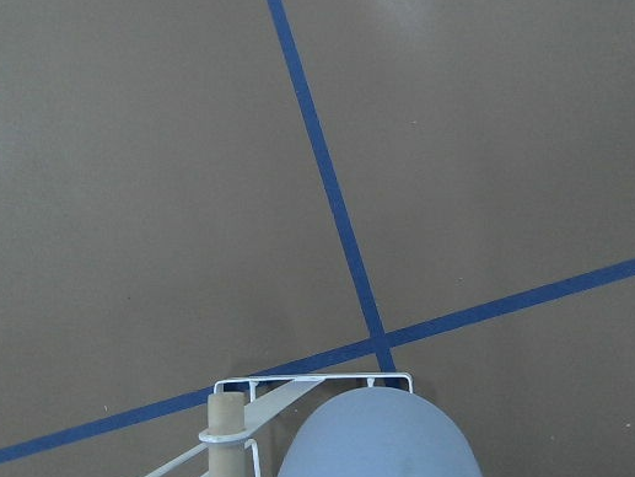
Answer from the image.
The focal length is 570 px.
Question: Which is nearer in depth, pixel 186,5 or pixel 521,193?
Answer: pixel 521,193

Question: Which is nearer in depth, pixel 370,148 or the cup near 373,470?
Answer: the cup near 373,470

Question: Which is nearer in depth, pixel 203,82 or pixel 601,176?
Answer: pixel 601,176

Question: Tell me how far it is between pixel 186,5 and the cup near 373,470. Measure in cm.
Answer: approx. 38.8 centimeters

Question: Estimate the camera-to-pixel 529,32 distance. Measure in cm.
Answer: approx. 38.2 centimeters

